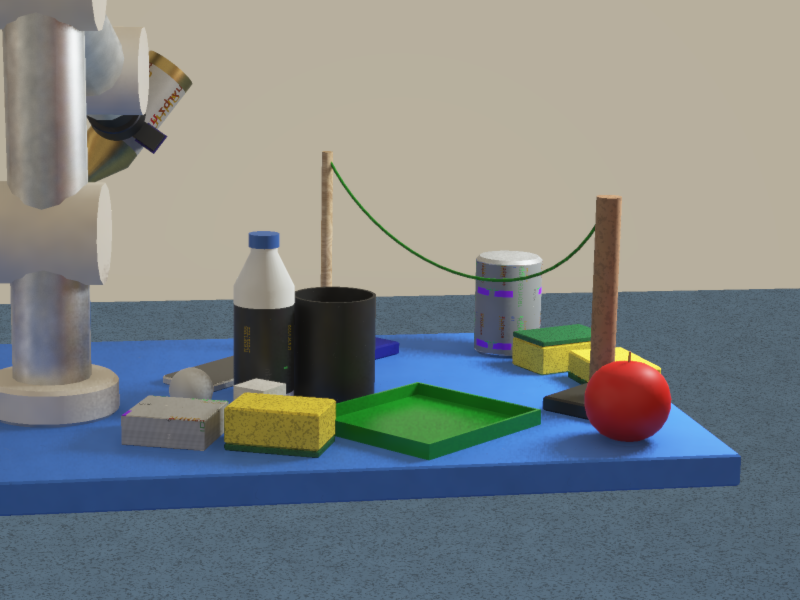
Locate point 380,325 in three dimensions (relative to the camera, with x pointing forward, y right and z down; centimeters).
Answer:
(593.5, -6.5, 8.5)

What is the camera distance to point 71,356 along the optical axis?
169.6 cm

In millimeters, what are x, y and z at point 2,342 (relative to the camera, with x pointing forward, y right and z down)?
(5590, -1241, 133)

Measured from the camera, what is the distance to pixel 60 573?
3.58 metres

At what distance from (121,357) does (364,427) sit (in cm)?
42.3

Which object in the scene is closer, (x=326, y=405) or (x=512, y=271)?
(x=326, y=405)

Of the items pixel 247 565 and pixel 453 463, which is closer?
pixel 453 463

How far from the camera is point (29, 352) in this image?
1.69m

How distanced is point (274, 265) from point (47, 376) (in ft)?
0.79

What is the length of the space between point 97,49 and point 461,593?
195.0 centimetres

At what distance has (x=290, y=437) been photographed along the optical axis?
1595 mm

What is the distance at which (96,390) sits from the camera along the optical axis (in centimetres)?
169.0

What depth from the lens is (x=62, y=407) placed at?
5.485 ft

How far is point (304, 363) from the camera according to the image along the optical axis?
177.2 cm

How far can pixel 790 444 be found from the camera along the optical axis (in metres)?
4.61

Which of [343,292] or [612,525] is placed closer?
[343,292]

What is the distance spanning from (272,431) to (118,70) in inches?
20.20
